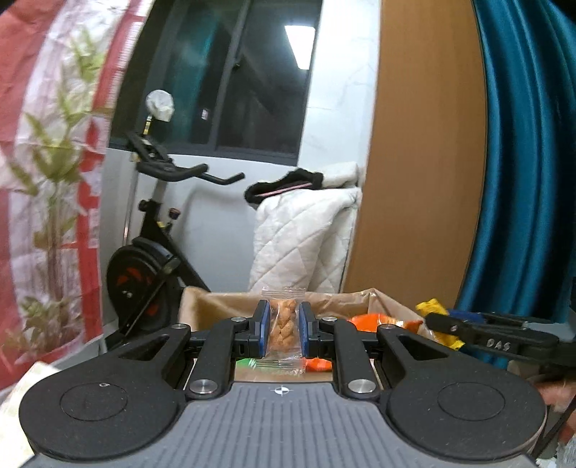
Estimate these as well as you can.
Distance, the exercise bike at <152, 252> to the white quilt at <303, 241>?
Around 0.702m.

Which is the far one, the wooden panel at <420, 162> or the open box at <223, 304>?
I'd go with the wooden panel.

How far away does the white quilt at <303, 241> sit from the point where this was shot?
Roughly 0.760m from the viewpoint.

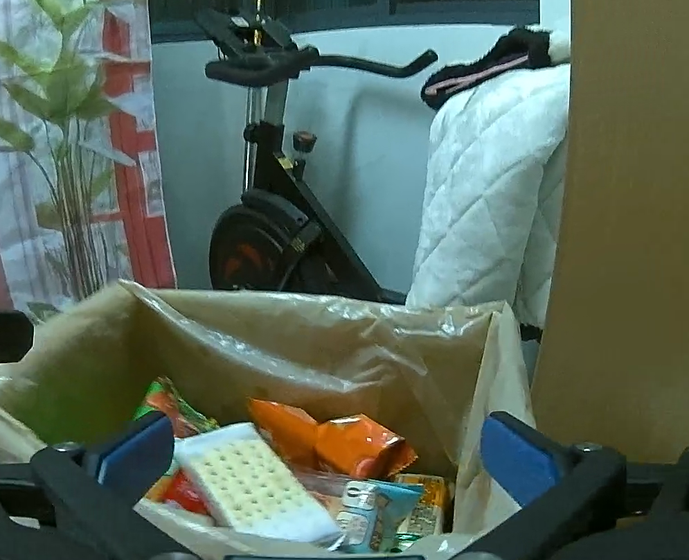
Distance, the exercise bike at <273, 222> to the plant at <66, 111>?
Around 0.558m.

Which is the far one, the cracker pack at <253, 482> or the exercise bike at <273, 222>?
I'd go with the exercise bike.

How far away does the spot at pixel <160, 69> sit from the point where this was shot?
Roughly 1.365m from the viewpoint.

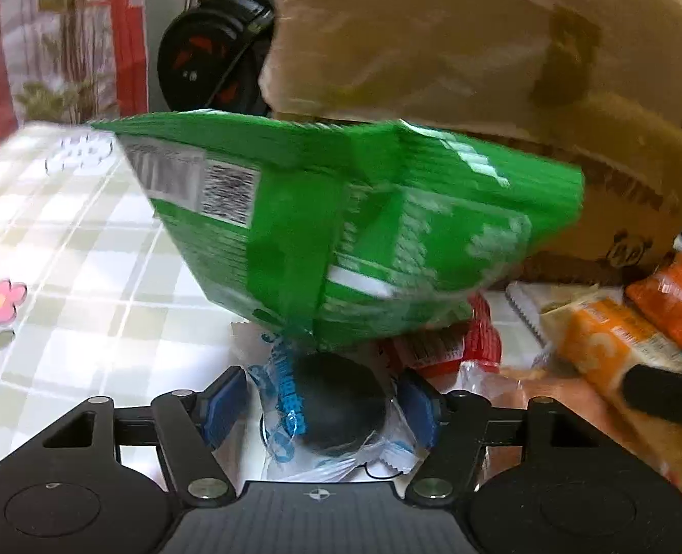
Distance, the dark round snack at <340, 412> to the checked tablecloth at <47, 257>?
Around 0.216m.

Which is the far one, the dark round snack at <340, 412> or the checked tablecloth at <47, 257>?
I'd go with the checked tablecloth.

How far away does the spot at pixel <488, 10> sit from the point where this was shot?
Roughly 0.124m from the viewpoint.

